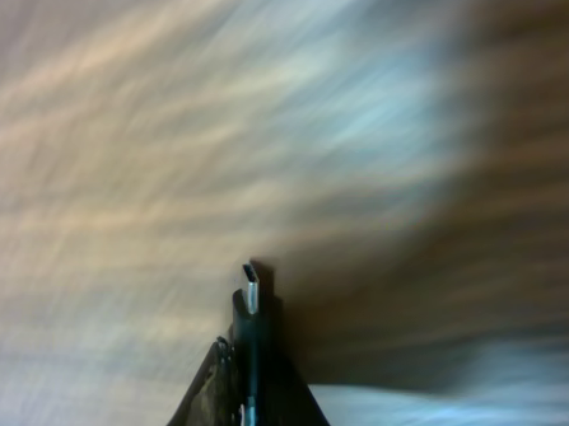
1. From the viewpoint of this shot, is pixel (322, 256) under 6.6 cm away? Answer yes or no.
No
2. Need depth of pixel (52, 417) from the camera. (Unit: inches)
Depth: 5.8 in.
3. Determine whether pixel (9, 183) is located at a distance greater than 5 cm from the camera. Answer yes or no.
Yes
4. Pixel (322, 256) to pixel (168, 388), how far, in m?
Around 0.068 m, point to point.
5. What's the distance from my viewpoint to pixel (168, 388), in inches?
4.7 in or so.
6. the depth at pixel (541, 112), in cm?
It's roughly 6.5 cm from the lens.
